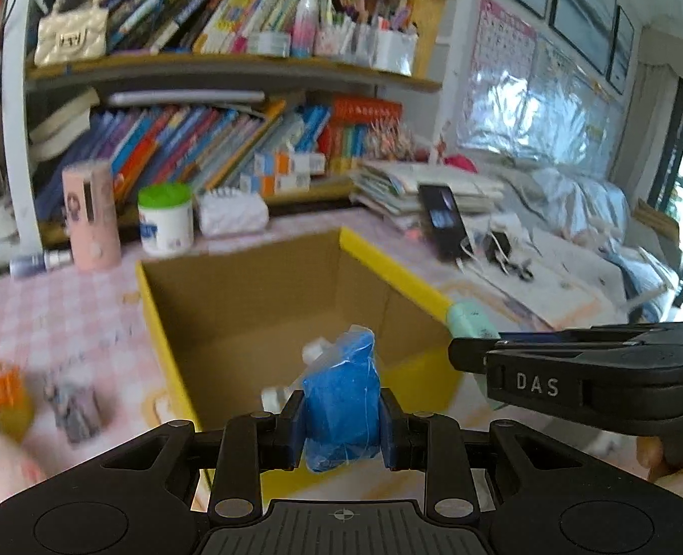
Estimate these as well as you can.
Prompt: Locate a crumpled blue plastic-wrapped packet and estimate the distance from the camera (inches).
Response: x=342, y=403, 5 inches

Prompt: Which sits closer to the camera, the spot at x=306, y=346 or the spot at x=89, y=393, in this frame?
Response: The spot at x=89, y=393

